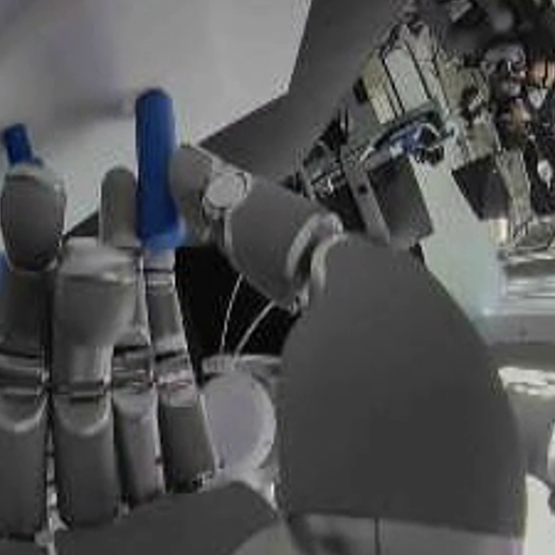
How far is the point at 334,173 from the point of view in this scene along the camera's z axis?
1.34 meters

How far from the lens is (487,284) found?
126.40 inches

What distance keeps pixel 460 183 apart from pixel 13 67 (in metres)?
3.47

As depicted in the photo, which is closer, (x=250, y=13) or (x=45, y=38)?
(x=45, y=38)

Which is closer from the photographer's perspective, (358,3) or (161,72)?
(161,72)

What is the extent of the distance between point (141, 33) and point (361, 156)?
1.25 meters

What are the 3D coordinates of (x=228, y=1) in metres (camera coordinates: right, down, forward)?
(-0.015, -0.079, 0.103)

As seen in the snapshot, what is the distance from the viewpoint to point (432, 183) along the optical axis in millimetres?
3060

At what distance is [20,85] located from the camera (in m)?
0.07

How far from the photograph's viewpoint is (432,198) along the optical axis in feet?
10.13

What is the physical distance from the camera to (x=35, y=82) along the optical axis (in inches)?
2.91

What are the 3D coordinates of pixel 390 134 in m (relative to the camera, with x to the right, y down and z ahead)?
(0.448, -0.442, 1.220)

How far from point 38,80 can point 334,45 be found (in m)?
0.17

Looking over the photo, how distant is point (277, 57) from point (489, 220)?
10.868 ft

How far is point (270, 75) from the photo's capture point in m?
0.18

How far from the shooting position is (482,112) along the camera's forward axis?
192.6cm

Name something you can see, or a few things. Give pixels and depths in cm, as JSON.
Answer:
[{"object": "blue peg", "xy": [154, 164], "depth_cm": 10.9}]

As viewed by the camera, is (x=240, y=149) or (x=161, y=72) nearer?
(x=161, y=72)
